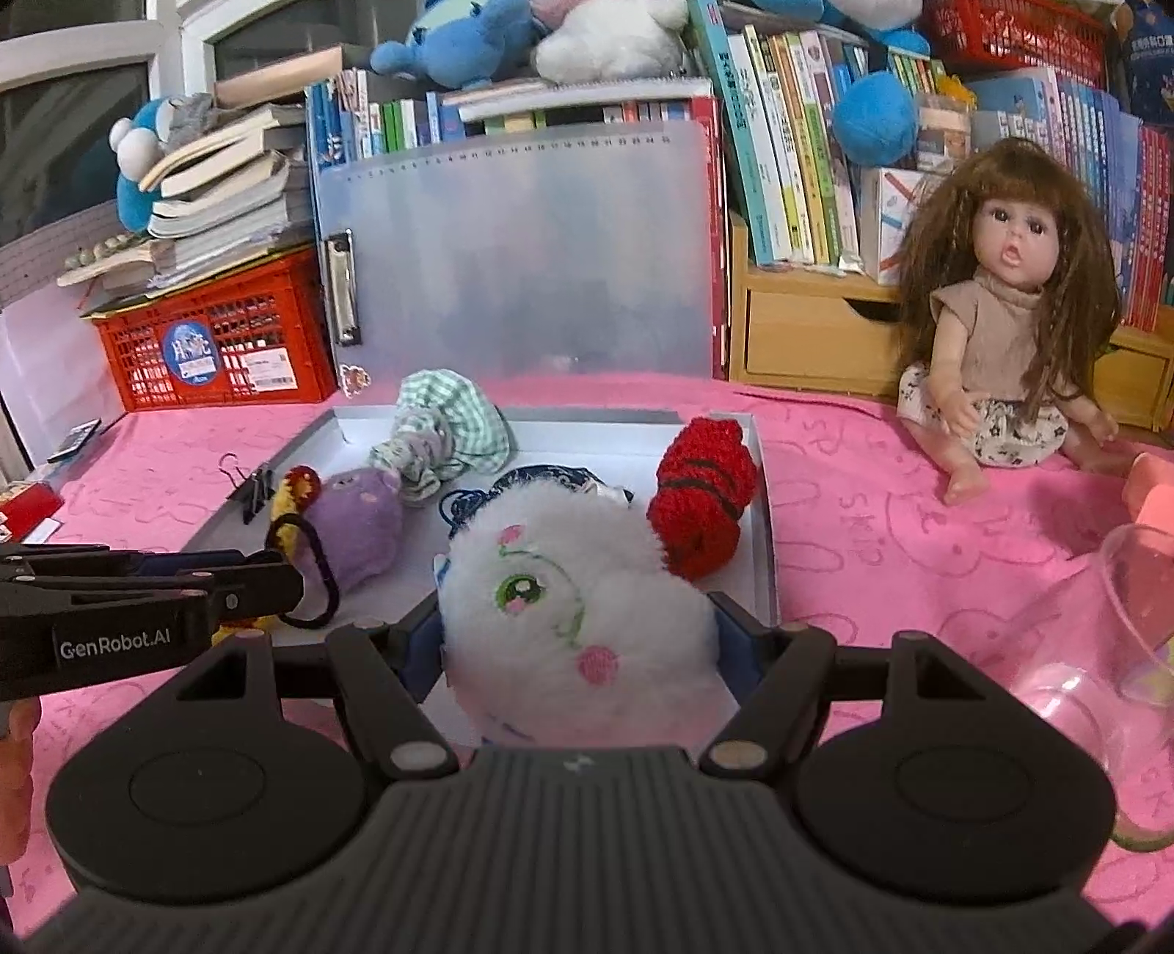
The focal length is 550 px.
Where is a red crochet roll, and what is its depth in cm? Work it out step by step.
Location: (701, 499)
Edges: (657, 481), (744, 512)
Span in the image = sqrt((744 - 657)**2 + (512 - 481)**2) = 92 px
Physical span ~ 4.4 cm
Distance from the camera = focal length * physical span / span in the image = 550 * 4.4 / 92 = 26.3 cm
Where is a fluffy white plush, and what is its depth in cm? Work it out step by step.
Location: (580, 594)
Edges: (441, 620), (712, 605)
Span in the image = sqrt((712 - 441)**2 + (620 - 605)**2) = 271 px
Physical span ~ 6.0 cm
Distance from the camera = focal length * physical span / span in the image = 550 * 6.0 / 271 = 12.2 cm
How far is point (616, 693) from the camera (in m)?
0.105
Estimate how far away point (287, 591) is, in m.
0.190
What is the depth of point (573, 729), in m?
0.104
